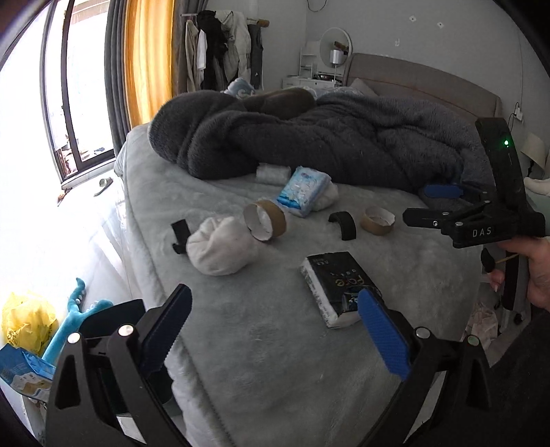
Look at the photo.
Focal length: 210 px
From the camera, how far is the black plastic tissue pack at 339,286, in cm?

The camera is 16.7 cm from the black plastic tissue pack at 339,286.

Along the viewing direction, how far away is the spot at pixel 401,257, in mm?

Close to 230 mm.

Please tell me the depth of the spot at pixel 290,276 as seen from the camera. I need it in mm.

Maybe 203 mm.

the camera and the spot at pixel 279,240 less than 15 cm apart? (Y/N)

N.

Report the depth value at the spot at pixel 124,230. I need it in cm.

Looks like 90.7 cm.

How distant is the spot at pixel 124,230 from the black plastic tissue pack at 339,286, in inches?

Looks like 43.9 in.

